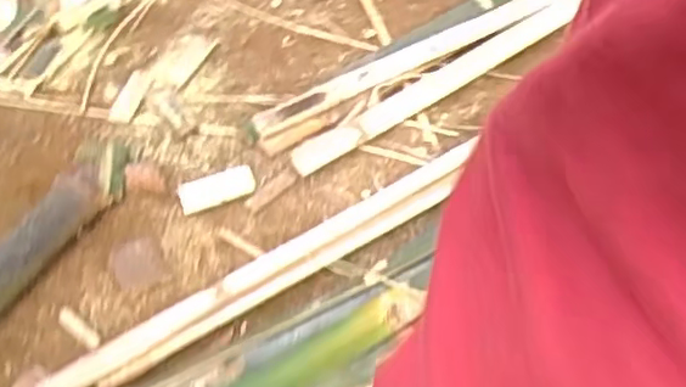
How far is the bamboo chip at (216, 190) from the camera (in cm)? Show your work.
Opposite edges: (179, 201), (254, 176)
Real size ≈ 8.8 cm
Size in pixels = √((254 − 179)² + (201 − 176)²) = 79 px
Focal length ≈ 730 px
Distance from the camera = focal length × real size ÷ size in pixels = 730 × 8.8 ÷ 79 = 81.3 cm
